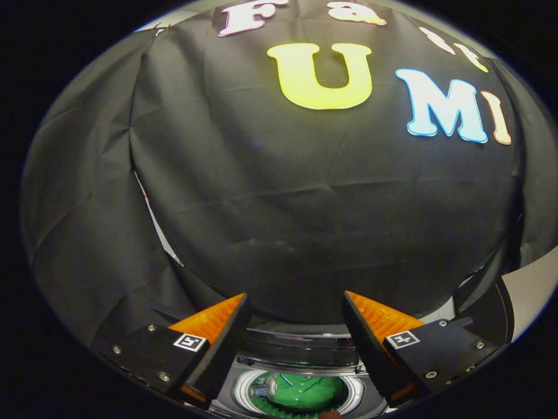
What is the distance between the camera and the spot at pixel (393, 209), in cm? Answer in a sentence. The camera is separated from the spot at pixel (393, 209) by 56.5 centimetres.
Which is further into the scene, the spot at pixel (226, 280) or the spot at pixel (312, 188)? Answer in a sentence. For the spot at pixel (226, 280) versus the spot at pixel (312, 188), the deeper object is the spot at pixel (226, 280).
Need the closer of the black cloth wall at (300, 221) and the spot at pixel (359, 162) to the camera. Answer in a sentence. Looking at the black cloth wall at (300, 221) and the spot at pixel (359, 162), the camera sits closer to the spot at pixel (359, 162).
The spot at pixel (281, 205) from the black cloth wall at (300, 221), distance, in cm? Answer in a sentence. The spot at pixel (281, 205) and the black cloth wall at (300, 221) are 8.7 centimetres apart.
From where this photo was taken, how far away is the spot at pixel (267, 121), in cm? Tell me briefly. The spot at pixel (267, 121) sits 50.2 centimetres from the camera.
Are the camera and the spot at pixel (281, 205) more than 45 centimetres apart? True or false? true
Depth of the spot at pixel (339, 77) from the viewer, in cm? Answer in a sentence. Relative to the camera, the spot at pixel (339, 77) sits at a depth of 42.6 centimetres.
